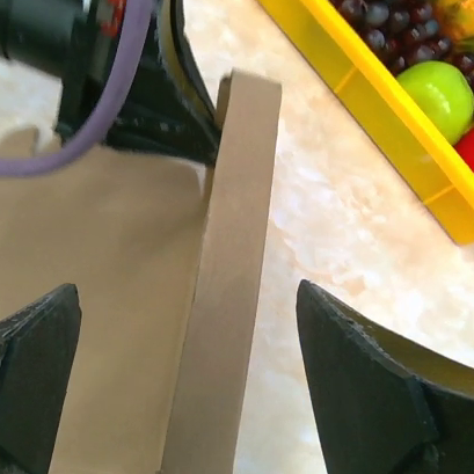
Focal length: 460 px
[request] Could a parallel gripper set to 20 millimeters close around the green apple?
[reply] no
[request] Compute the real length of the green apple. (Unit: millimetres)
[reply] 63
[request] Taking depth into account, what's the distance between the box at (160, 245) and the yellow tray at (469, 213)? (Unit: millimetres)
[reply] 242
